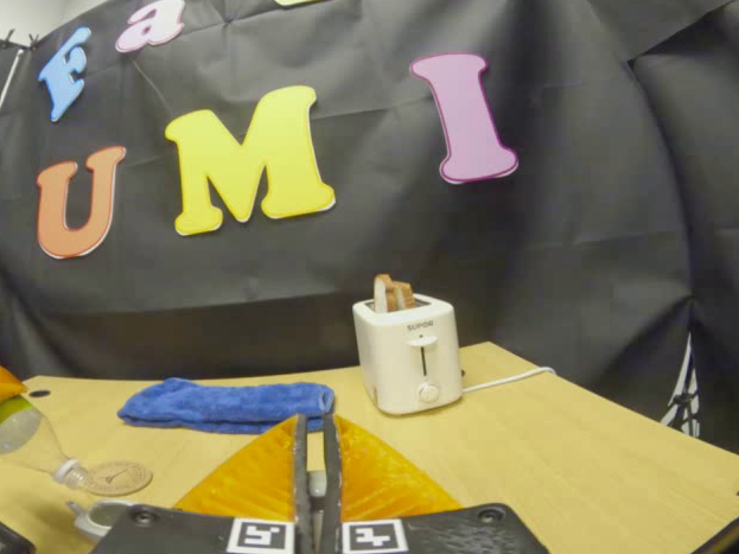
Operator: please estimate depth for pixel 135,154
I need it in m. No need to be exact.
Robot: 0.72
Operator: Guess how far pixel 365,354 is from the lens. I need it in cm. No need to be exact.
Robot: 58
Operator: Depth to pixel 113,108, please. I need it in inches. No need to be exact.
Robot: 29
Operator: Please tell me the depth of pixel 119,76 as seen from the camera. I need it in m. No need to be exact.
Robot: 0.73
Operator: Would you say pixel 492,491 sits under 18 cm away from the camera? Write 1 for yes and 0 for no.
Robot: 0
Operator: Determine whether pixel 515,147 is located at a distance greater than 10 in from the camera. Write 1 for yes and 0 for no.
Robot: 1
